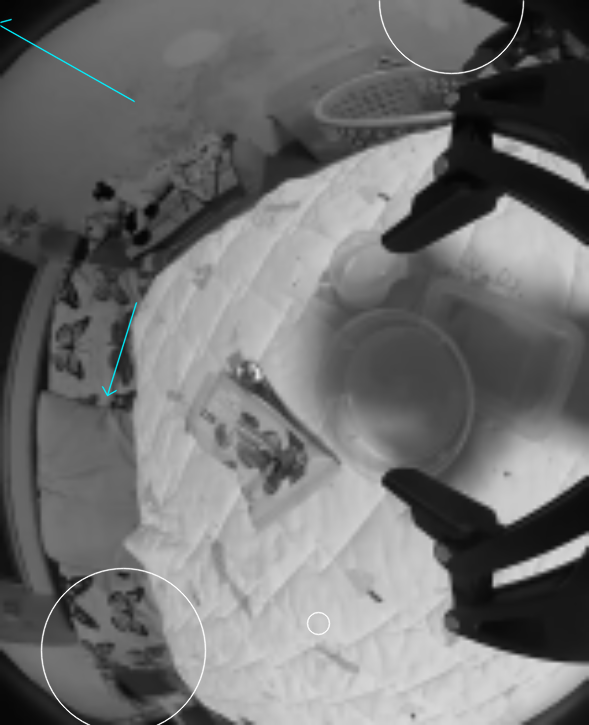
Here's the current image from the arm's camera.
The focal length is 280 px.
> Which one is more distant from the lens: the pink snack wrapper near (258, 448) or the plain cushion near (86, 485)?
the plain cushion
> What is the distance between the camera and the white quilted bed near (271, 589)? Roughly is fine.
175 millimetres
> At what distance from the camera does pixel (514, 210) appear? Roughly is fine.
142 millimetres
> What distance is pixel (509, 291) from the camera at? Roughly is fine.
140 millimetres
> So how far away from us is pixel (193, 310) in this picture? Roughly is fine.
311 millimetres
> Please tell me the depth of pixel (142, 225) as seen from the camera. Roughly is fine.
914 millimetres
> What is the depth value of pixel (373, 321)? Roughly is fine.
186 millimetres
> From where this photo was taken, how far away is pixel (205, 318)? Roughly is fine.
292 millimetres
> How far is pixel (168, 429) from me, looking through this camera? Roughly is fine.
286 millimetres
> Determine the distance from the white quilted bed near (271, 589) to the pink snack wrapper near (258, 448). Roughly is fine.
128 millimetres
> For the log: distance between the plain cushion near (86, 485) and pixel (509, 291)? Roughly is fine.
1035 millimetres
